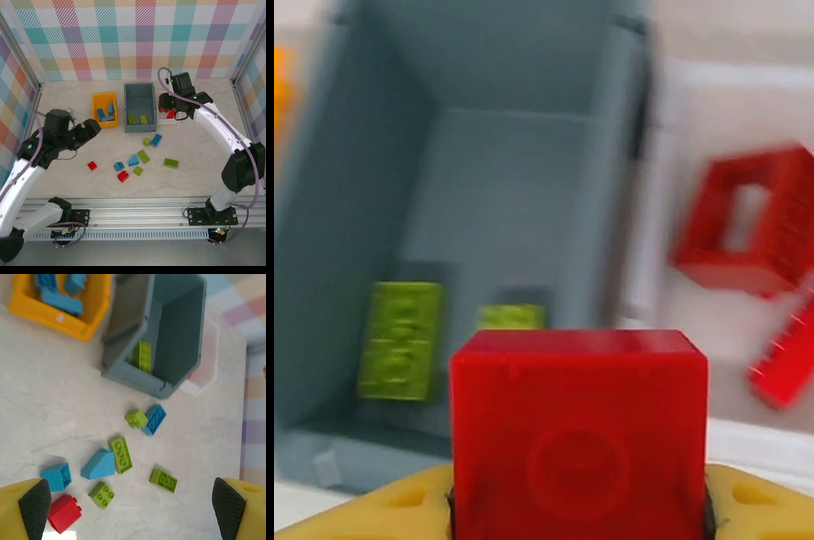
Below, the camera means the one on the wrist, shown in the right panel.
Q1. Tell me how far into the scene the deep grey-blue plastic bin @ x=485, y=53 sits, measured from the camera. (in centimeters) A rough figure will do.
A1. Roughly 33 centimeters

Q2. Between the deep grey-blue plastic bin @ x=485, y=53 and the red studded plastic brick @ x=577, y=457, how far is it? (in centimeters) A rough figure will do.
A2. Roughly 30 centimeters

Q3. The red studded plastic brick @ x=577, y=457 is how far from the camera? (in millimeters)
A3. Roughly 75 millimeters

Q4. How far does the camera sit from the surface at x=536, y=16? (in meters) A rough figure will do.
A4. Roughly 0.29 meters

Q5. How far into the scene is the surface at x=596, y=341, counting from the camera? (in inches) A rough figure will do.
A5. Roughly 3 inches

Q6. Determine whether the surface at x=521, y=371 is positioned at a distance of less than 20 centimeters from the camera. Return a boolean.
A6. True

